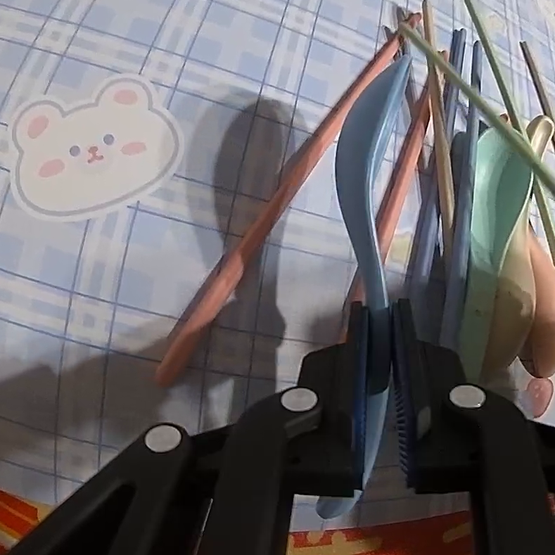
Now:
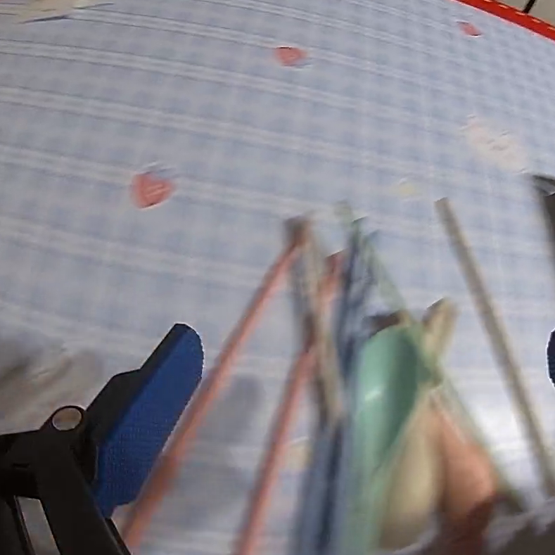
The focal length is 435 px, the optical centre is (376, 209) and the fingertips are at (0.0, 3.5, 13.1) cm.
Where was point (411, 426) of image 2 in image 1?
[515, 233]
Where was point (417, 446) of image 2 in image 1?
[521, 255]
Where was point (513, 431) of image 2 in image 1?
out of view
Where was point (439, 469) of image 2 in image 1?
[534, 289]
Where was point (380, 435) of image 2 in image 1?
[489, 236]
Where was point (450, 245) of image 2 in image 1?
[531, 83]
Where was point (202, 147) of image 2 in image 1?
out of view
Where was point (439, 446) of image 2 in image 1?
[533, 264]
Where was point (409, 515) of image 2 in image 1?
[509, 332]
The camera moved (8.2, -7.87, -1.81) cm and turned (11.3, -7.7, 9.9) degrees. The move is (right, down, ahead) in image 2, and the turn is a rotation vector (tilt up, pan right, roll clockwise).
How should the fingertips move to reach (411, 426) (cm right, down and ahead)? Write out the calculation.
In image 1: (515, 233)
Lens distortion: large, but it mostly cancels out here
With the camera's turn undone = (515, 233) rotated by (-11.3, 7.7, -9.9) degrees = (597, 293)
Disparity in x = 597 − 411 = 186 px
Pixels from centre = 597 − 376 = 221 px
Depth = (focal length × move right − pixels from centre × move ahead) ÷ disparity = (435 × 8.2 − 221 × (-1.81)) ÷ 186 = (3567 − (-400.01)) ÷ 186 = 3967.01 ÷ 186 = 21.3 cm
Right of the camera ≈ 1.9 cm
Down from the camera ≈ 11.7 cm
From the fingertips = (right, down, depth) − fingertips = (1.9, 11.7, 21.3) − (0.0, 3.5, 13.1) = (1.9, 8.2, 8.2) cm
Would the fingertips close on that exact spot? no
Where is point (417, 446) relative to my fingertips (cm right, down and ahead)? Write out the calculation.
In image 1: (521, 255)
Lens distortion: large, but it mostly cancels out here
With the camera's turn undone = (521, 255) rotated by (-11.3, 7.7, -9.9) degrees = (611, 316)
Disparity in x = 611 − 417 = 194 px
Pixels from centre = 611 − 376 = 235 px
Depth = (focal length × move right − pixels from centre × move ahead) ÷ disparity = (435 × 8.2 − 235 × (-1.81)) ÷ 194 = (3567 − (-425.35)) ÷ 194 = 3992.35 ÷ 194 = 20.6 cm
Right of the camera ≈ 2.2 cm
Down from the camera ≈ 12.6 cm
From the fingertips = (right, down, depth) − fingertips = (2.2, 12.6, 20.6) − (0.0, 3.5, 13.1) = (2.2, 9.1, 7.5) cm
Would the fingertips close on that exact spot? no
